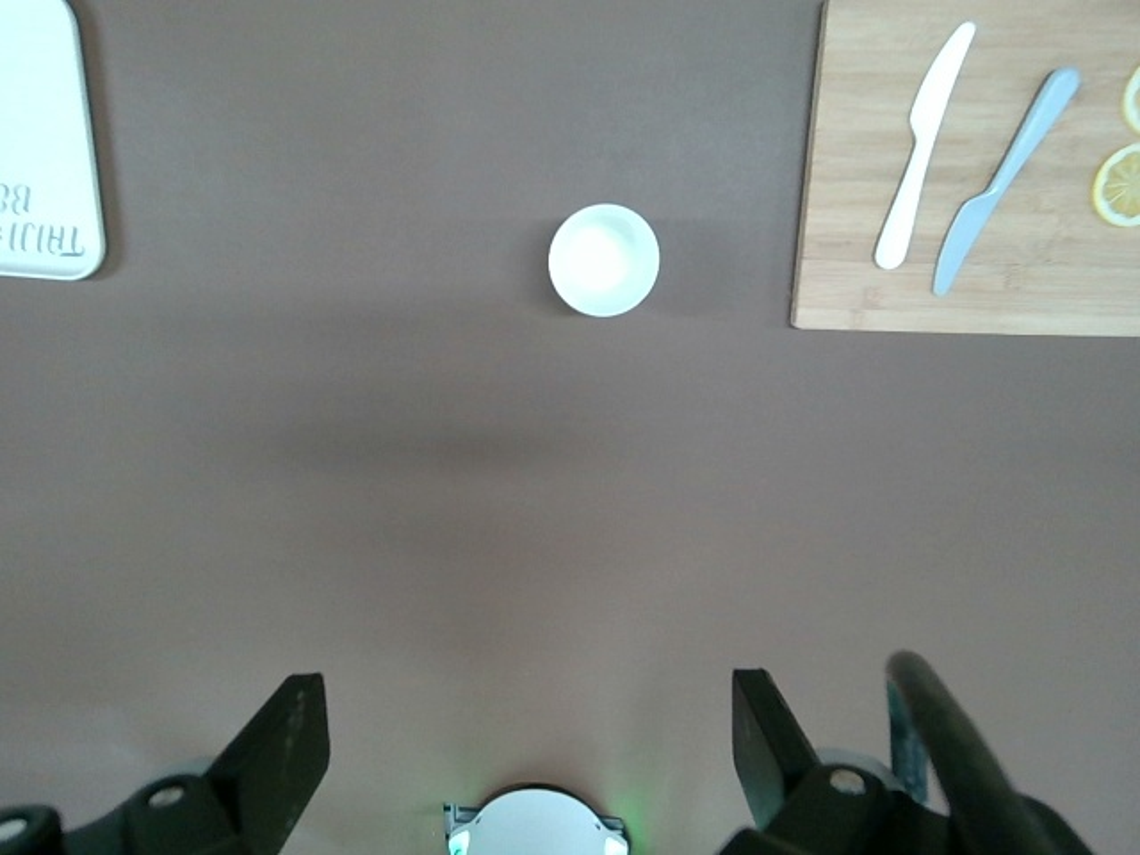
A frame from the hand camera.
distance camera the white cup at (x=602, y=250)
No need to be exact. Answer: About 50 cm
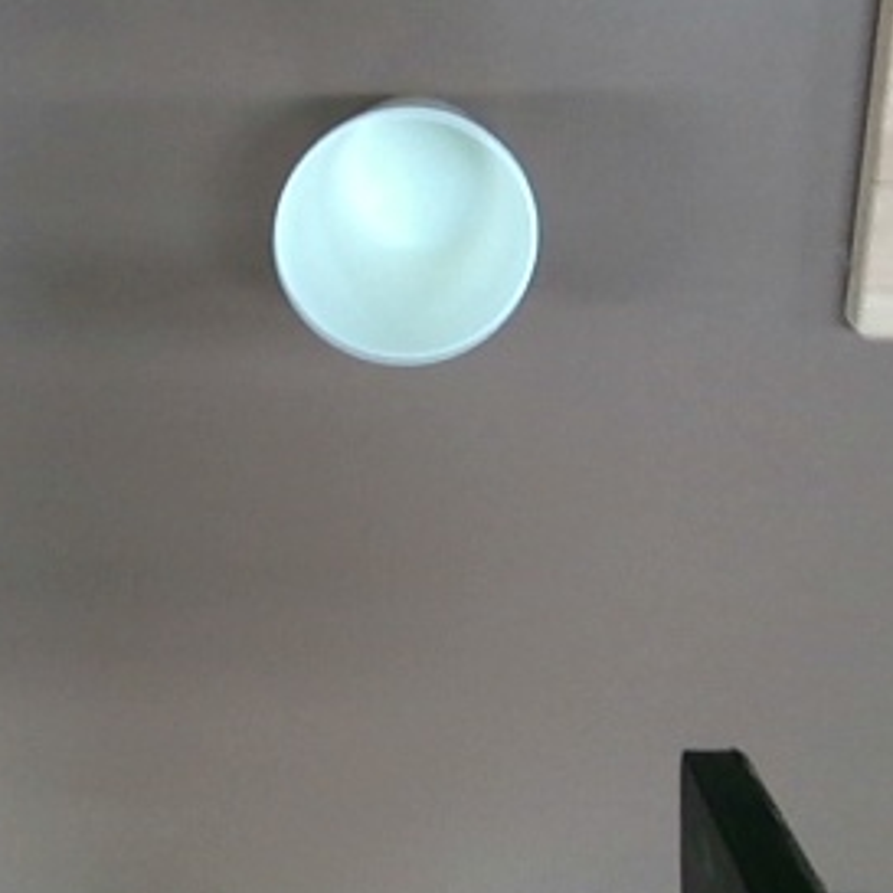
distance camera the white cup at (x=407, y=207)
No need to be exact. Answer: About 39 cm
